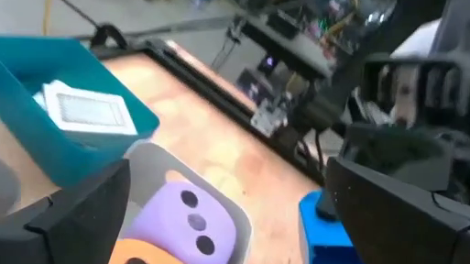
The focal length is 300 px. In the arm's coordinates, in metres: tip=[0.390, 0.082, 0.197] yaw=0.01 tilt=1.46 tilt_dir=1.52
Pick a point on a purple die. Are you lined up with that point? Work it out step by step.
Purple die: pixel (183, 223)
Spot straight below the gripper: below the image
Error right in the image ≈ 0.039 m
Error up in the image ≈ 0.083 m
Image right, in the arm's axes = (cos(yaw), sin(yaw)) = (cos(0.01), sin(0.01)) = (1.000, 0.010)
Image up, in the arm's axes = (-sin(yaw), cos(yaw)) = (-0.010, 1.000)
Move = error right × image right + error up × image up = 0.039 × (1.000, 0.010) + 0.083 × (-0.010, 1.000) = (0.038, 0.083) m
Goal = tip + move = (0.390, 0.082) + (0.038, 0.083) = (0.428, 0.165) m
Distance to move = √(0.038² + 0.083²) = 0.091 m
Lined up (within 0.02 m)? 0.091 ≥ 0.02, so no
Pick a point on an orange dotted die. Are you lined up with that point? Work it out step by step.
Orange dotted die: pixel (138, 260)
Spot straight below the gripper: below the image
Error right in the image ≈ 0.009 m
Error up in the image ≈ 0.038 m
Image right, in the arm's axes = (cos(yaw), sin(yaw)) = (cos(0.01), sin(0.01)) = (1.000, 0.010)
Image up, in the arm's axes = (-sin(yaw), cos(yaw)) = (-0.010, 1.000)
Move = error right × image right + error up × image up = 0.009 × (1.000, 0.010) + 0.038 × (-0.010, 1.000) = (0.009, 0.038) m
Goal = tip + move = (0.390, 0.082) + (0.009, 0.038) = (0.399, 0.120) m
Distance to move = √(0.009² + 0.038²) = 0.039 m
Lined up (within 0.02 m)? 0.039 ≥ 0.02, so no
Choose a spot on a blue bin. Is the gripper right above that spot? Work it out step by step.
Blue bin: pixel (27, 61)
Spot straight below the gripper: below the image
Error right in the image ≈ -0.175 m
Error up in the image ≈ 0.270 m
Image right, in the arm's axes = (cos(yaw), sin(yaw)) = (cos(0.01), sin(0.01)) = (1.000, 0.010)
Image up, in the arm's axes = (-sin(yaw), cos(yaw)) = (-0.010, 1.000)
Move = error right × image right + error up × image up = -0.175 × (1.000, 0.010) + 0.270 × (-0.010, 1.000) = (-0.178, 0.268) m
Goal = tip + move = (0.390, 0.082) + (-0.178, 0.268) = (0.212, 0.350) m
Distance to move = √((-0.178)² + 0.268²) = 0.322 m
Lined up (within 0.02 m)? 0.322 ≥ 0.02, so no
